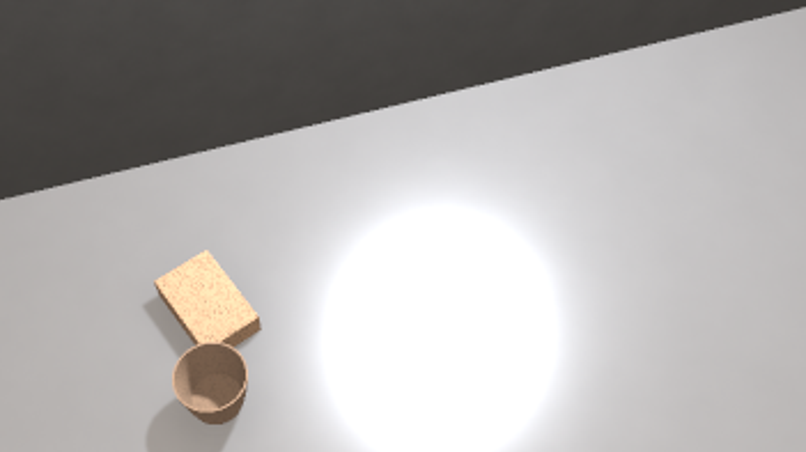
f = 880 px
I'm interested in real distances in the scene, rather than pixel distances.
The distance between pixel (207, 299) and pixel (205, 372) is 8 cm.
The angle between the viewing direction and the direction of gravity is 33°.
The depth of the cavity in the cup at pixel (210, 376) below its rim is 5 cm.
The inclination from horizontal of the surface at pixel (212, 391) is 1°.
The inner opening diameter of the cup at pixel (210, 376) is 7 cm.
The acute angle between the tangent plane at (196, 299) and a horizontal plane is 0°.
